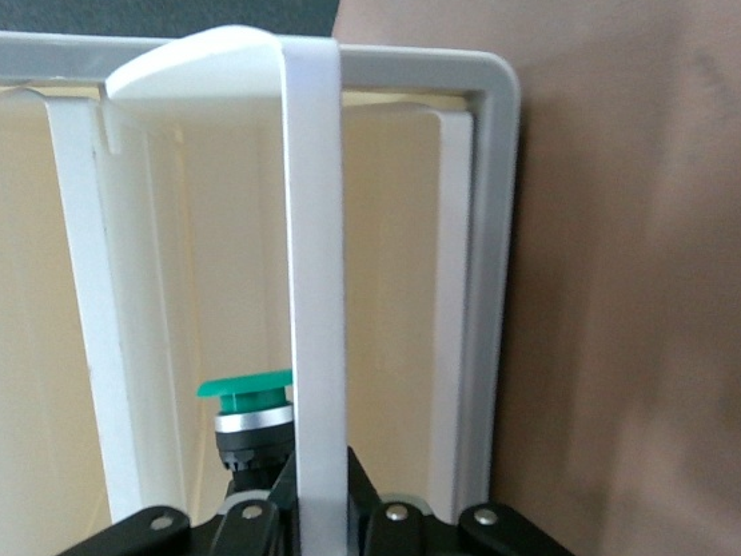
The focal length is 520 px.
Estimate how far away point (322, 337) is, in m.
0.116
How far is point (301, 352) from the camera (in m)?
0.116
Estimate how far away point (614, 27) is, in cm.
15.1
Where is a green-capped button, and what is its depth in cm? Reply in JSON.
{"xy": [250, 393], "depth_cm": 18.1}
